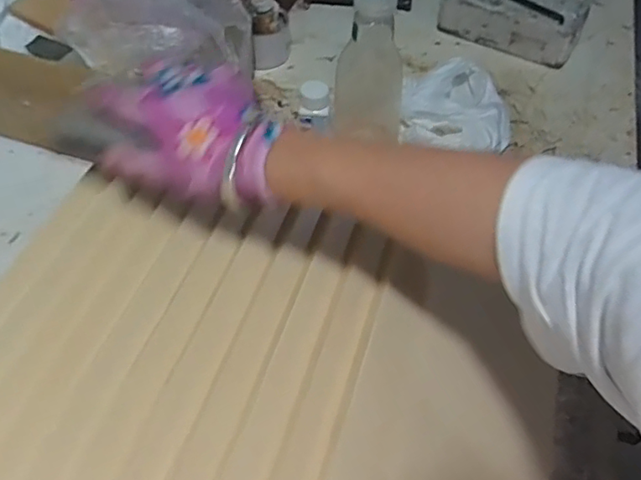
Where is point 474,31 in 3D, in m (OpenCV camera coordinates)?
(0.241, -0.325, 0.860)

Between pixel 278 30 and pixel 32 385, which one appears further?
pixel 278 30

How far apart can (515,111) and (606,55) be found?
0.21 m

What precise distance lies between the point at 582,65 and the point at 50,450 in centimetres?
85.3

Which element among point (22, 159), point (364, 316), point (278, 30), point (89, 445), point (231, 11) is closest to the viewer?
point (89, 445)

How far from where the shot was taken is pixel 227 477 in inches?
13.19

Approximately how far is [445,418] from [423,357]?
4.7 cm

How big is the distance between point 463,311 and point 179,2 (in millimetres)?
439

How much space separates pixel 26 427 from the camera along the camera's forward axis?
35.6cm

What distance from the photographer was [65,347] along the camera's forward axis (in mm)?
391

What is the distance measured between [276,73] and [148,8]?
23.9 centimetres

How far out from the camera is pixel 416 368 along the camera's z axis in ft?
1.31

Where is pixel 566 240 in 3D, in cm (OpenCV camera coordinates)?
(12.1, 0.0, 26.5)

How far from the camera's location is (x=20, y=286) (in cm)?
41.2

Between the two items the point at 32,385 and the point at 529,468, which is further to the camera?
the point at 529,468

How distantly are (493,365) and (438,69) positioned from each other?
0.46 metres

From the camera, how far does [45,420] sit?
0.36m

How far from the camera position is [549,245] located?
0.893ft

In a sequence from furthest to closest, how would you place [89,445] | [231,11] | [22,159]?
[22,159] > [231,11] > [89,445]

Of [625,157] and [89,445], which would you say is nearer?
[89,445]

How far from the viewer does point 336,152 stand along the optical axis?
334 mm

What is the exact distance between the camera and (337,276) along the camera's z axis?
43.1cm

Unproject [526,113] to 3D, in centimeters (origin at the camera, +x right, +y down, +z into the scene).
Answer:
(29.1, -17.8, 77.0)
